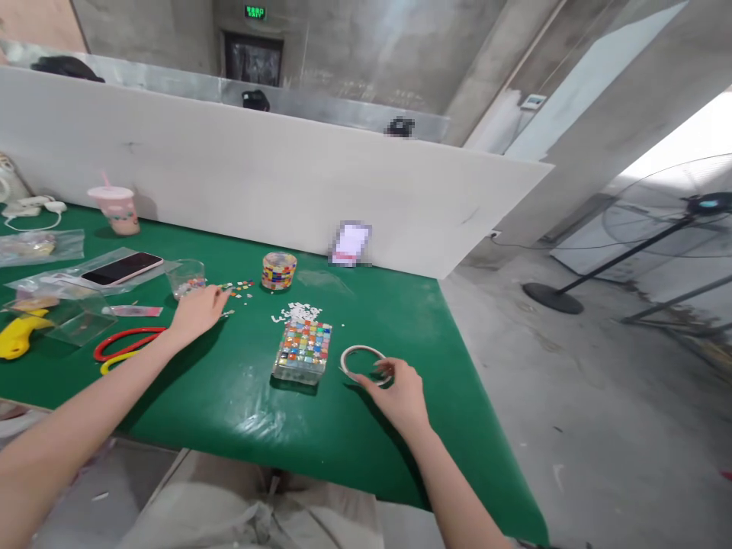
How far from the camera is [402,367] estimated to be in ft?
1.29

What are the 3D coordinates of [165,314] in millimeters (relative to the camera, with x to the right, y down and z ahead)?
(-376, 101, 381)

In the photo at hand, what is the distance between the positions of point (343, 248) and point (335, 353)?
365 millimetres

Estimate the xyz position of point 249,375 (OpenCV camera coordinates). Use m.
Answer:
(-0.184, 0.214, 0.352)

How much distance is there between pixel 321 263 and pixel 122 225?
1.782 ft

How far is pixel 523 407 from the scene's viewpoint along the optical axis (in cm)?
144.7

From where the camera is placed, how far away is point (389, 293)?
660 mm

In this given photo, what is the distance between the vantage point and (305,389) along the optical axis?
1.205 feet

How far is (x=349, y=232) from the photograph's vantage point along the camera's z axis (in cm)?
63.7

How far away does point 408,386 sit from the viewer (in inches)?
14.95

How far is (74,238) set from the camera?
428 mm

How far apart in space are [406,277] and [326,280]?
0.25m

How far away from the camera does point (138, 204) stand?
0.55m

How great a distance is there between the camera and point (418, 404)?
1.218 ft

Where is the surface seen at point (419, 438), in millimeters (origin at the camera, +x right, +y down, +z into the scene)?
(63, 277, 337)
